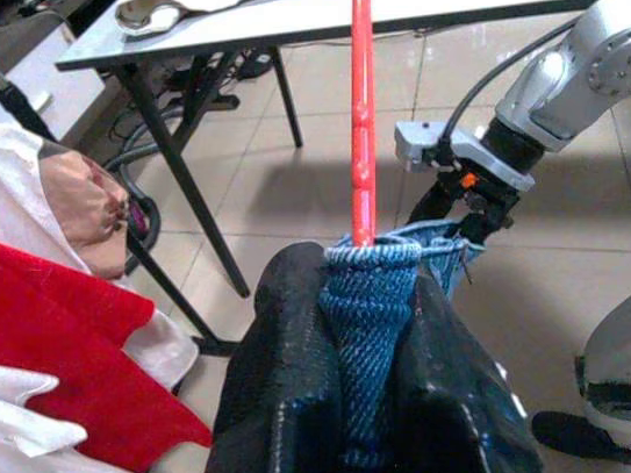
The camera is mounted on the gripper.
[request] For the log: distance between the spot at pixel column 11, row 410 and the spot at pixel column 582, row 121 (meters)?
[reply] roughly 0.565 meters
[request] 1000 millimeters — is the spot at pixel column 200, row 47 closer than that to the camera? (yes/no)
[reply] yes
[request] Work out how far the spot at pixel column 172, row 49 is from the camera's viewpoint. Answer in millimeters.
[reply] roughly 615 millimeters
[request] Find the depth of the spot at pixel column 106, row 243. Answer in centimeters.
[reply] roughly 56.0 centimeters
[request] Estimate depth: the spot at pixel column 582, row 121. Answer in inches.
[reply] roughly 13.5 inches
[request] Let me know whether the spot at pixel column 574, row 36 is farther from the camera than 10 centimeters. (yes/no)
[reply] yes
